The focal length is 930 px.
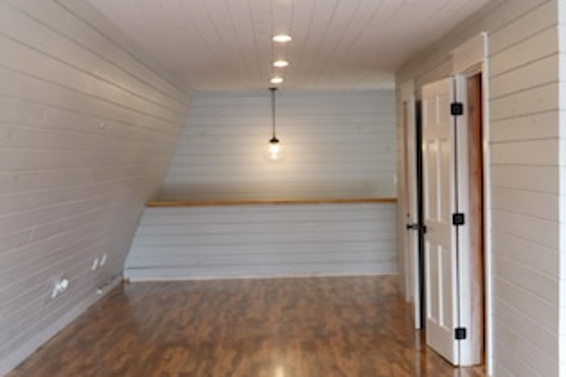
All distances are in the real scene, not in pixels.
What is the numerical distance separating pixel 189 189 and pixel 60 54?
6964mm

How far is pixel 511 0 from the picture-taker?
465 centimetres

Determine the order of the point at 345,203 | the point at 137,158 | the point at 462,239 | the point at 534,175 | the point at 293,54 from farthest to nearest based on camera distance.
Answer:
1. the point at 345,203
2. the point at 137,158
3. the point at 293,54
4. the point at 462,239
5. the point at 534,175

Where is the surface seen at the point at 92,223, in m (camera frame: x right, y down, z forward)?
(-1.58, 0.30, 7.95)

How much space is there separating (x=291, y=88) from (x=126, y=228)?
8.49 ft

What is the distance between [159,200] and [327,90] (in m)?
2.47

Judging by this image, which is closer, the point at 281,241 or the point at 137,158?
the point at 137,158

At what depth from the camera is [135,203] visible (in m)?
10.1

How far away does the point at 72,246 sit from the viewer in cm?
750

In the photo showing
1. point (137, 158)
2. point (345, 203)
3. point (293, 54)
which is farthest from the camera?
point (345, 203)

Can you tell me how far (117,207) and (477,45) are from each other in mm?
4589

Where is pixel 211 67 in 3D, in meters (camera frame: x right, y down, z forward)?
(-0.61, -1.05, 8.25)

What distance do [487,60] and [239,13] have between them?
1421mm

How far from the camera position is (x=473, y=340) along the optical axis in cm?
613

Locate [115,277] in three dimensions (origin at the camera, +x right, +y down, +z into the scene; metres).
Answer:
(-1.88, 1.02, 10.70)

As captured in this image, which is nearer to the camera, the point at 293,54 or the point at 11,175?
the point at 11,175

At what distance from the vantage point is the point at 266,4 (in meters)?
5.05

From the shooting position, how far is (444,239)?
6339 mm

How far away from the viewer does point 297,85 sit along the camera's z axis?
10.5 meters

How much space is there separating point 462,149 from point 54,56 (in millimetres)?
2697

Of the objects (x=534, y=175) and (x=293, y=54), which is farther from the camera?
(x=293, y=54)

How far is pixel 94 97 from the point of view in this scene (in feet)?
19.3

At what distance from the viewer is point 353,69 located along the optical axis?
8631mm
